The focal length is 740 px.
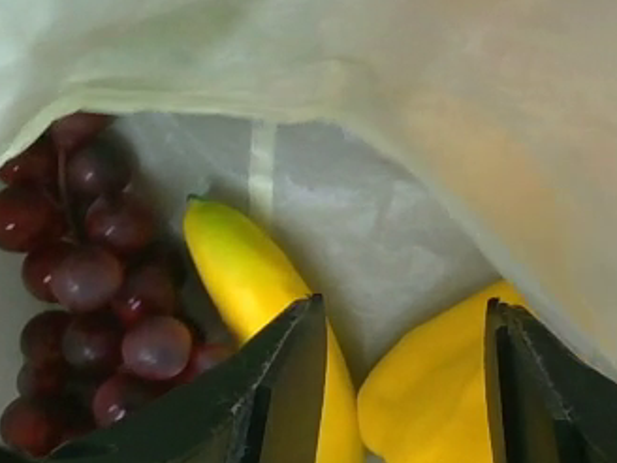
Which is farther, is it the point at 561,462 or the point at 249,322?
the point at 249,322

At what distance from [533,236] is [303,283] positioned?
0.09 m

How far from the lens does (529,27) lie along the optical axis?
25.0cm

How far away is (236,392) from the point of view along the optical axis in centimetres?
9.7

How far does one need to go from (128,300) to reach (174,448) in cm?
17.2

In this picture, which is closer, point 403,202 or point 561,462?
point 561,462

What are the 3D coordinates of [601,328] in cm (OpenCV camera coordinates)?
(10.9, 3.6, 26.2)

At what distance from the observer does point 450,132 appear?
258mm

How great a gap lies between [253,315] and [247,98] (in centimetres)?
7.1

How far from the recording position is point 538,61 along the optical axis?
253mm

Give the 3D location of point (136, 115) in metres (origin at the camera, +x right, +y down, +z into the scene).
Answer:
(-0.057, -0.039, 0.259)

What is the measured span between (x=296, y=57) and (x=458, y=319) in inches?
4.14

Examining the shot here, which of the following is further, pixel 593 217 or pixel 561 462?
pixel 593 217

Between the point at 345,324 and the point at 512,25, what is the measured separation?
0.12m

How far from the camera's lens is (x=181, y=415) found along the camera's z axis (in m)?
0.09

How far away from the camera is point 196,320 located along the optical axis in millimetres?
256

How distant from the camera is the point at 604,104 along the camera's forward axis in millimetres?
255

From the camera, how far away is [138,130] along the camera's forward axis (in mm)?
261

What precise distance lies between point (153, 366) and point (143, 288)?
0.03m

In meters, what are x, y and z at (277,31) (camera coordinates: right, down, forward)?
(-0.010, -0.065, 0.245)

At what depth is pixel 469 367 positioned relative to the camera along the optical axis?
240 mm
